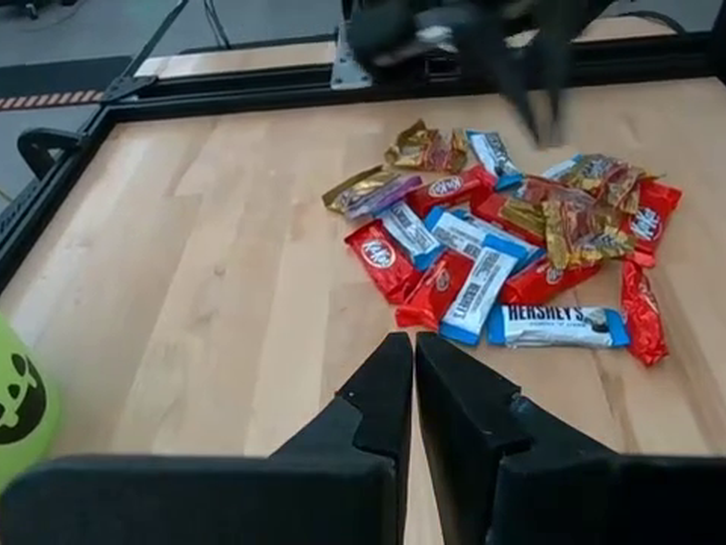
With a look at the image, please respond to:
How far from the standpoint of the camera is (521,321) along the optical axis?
0.338m

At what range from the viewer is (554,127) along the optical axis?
0.266m

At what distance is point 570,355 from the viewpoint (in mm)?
333

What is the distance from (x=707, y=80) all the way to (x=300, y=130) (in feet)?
1.514

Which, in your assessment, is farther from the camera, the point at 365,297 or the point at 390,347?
the point at 365,297

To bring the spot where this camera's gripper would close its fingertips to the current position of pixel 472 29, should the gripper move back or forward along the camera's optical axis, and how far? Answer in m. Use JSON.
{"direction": "forward", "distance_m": 0.152}

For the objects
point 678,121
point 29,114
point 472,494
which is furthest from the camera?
point 29,114

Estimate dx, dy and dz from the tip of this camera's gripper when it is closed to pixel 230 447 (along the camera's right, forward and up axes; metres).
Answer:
(-0.097, 0.207, -0.093)

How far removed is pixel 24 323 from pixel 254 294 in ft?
0.646

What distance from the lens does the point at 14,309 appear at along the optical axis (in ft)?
1.389

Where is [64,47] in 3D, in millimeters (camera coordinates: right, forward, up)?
(-1864, 3060, 1402)

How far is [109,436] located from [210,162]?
12.32 inches

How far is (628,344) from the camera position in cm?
32.8

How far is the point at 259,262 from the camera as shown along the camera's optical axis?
429 mm

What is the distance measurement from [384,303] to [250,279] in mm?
118

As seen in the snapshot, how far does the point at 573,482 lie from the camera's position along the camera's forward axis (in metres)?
0.041

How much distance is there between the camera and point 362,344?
35.9 centimetres

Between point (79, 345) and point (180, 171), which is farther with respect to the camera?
point (180, 171)

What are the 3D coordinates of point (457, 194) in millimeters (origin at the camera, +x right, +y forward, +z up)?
(86, 445, 71)

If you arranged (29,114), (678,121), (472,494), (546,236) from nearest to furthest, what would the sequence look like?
(472,494)
(546,236)
(678,121)
(29,114)

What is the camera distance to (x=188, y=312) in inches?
15.70

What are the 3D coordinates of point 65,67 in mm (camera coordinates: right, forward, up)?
(-1733, 2861, 1196)

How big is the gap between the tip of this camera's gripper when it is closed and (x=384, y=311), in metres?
0.268

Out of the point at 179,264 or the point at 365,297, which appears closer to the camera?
the point at 365,297

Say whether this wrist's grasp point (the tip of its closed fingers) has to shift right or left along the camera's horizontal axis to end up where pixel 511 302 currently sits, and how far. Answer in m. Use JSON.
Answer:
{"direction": "right", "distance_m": 0.096}

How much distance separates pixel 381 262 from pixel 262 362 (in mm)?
121

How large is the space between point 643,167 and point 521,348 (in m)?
0.245
